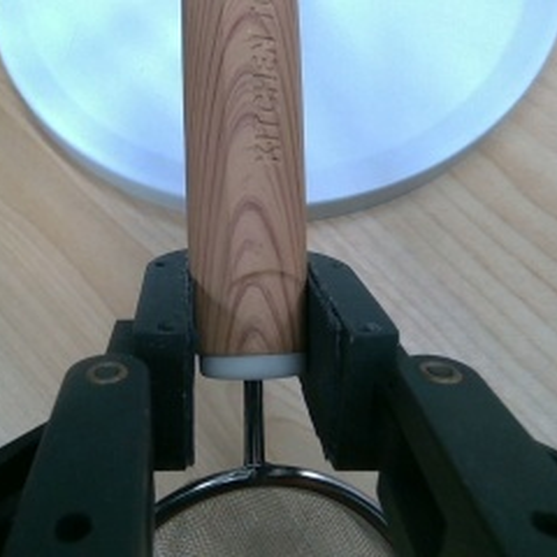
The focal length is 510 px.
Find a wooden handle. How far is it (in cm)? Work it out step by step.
Position in the image: (244, 145)
Edge pixels: (189, 190), (303, 186)
Apparent size = √((303 - 189)² + (190 - 186)²) = 114 px
Real size ≈ 2.1 cm
Distance from the camera = focal length × real size / apparent size = 510 × 2.1 / 114 = 9.4 cm
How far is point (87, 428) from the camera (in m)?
0.060
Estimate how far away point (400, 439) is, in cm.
7.2
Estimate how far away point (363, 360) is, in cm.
7.5
